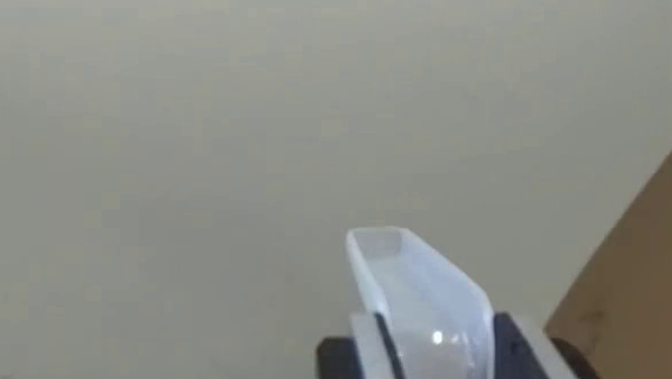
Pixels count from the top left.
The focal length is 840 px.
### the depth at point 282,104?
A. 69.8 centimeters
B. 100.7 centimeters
B

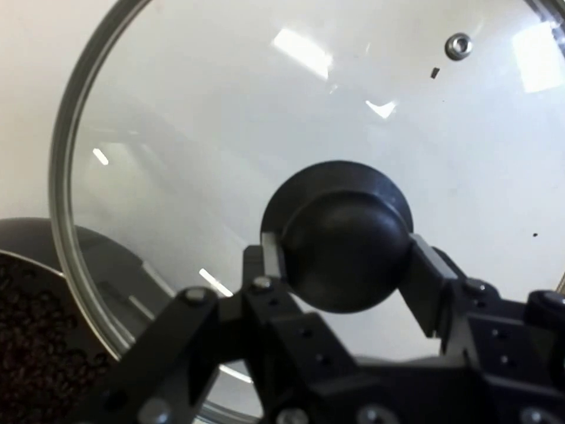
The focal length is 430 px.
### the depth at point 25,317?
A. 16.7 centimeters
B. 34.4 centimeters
B

